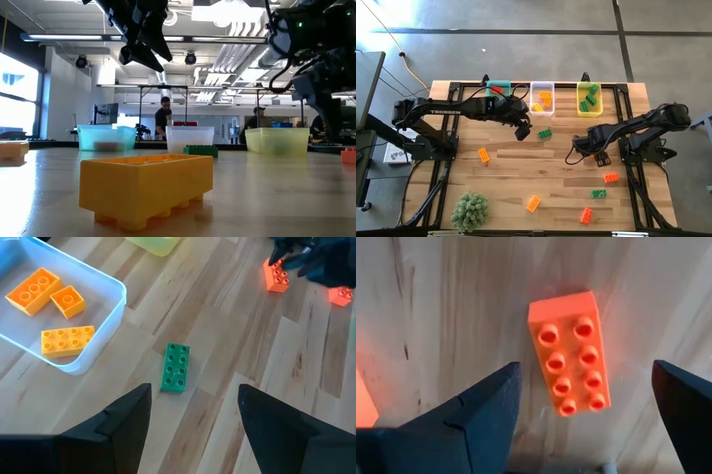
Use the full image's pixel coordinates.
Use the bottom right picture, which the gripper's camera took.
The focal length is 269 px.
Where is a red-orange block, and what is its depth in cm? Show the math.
Location: (567, 352)
Edge pixels: (539, 361), (603, 349)
Size in pixels = √((603 - 539)² + (361 - 349)²) = 65 px
Real size ≈ 2.9 cm
Depth = focal length × real size / size in pixels = 269 × 2.9 / 65 = 12.0 cm
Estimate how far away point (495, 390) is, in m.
0.079
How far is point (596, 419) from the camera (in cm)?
19.0
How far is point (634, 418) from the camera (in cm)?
19.2
